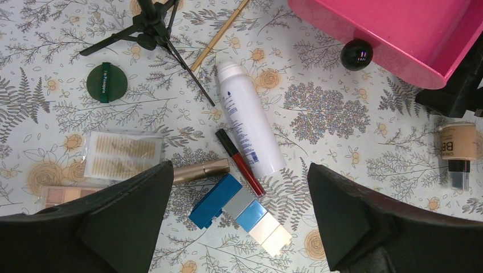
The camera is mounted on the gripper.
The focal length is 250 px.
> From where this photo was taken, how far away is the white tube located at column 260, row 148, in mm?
Around 296 millimetres
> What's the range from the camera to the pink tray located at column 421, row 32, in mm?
Around 257 millimetres
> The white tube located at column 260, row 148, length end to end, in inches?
Around 5.9 inches
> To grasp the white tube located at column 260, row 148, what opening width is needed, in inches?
Around 1.7 inches
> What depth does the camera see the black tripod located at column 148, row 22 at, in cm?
Around 26.7 centimetres
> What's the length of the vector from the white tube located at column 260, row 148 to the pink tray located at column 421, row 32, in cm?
Around 21.3 centimetres
